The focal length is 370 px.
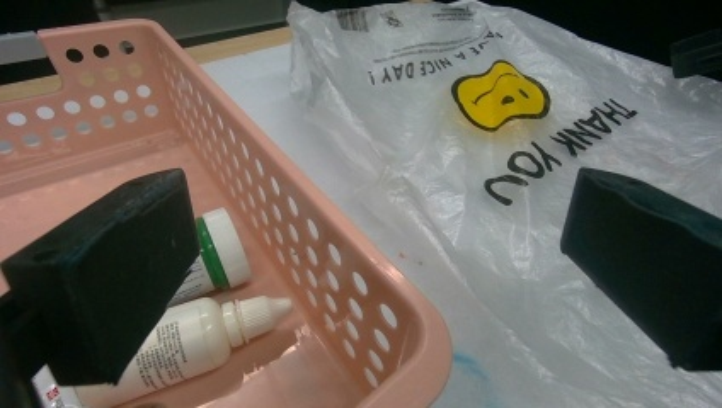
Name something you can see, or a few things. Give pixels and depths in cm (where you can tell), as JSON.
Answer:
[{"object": "green band", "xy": [217, 255]}, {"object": "white dropper bottle", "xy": [200, 335], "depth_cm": 15.0}, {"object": "pink basket", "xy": [401, 323], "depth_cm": 11.4}]

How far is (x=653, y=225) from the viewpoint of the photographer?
0.060 metres

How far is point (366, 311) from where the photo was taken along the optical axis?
13.0 centimetres

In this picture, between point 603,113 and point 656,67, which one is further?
point 656,67

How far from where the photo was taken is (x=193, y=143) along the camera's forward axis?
0.861ft

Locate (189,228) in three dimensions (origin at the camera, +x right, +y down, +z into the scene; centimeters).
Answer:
(-3.8, 0.5, 8.1)

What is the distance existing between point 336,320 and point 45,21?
1717 millimetres

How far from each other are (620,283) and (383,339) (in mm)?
78

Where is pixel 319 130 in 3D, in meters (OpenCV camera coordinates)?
(-0.035, -0.062, 0.309)

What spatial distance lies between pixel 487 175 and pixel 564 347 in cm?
13.2

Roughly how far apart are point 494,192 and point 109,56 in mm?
277

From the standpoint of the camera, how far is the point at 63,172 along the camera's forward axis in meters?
0.251

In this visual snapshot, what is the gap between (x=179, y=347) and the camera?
0.480ft

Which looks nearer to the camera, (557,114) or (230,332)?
(230,332)

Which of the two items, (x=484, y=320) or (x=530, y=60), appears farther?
(x=530, y=60)

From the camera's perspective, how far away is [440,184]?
0.880 feet

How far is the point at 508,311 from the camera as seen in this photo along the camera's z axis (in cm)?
19.8

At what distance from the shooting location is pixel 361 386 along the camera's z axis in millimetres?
159
